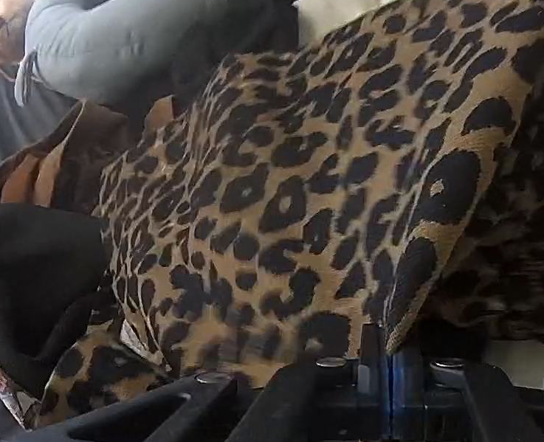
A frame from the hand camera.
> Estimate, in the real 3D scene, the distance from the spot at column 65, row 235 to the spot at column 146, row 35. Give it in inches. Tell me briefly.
roughly 8.3 inches
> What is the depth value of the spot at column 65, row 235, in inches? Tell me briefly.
It's roughly 11.7 inches from the lens.
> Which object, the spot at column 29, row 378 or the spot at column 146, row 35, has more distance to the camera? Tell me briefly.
My answer is the spot at column 146, row 35.
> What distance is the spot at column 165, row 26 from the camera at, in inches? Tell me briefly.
Roughly 17.0 inches from the viewpoint.
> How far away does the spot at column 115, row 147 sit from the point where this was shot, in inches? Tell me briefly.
It's about 17.2 inches away.
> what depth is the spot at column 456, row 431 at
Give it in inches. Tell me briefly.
Roughly 3.5 inches.
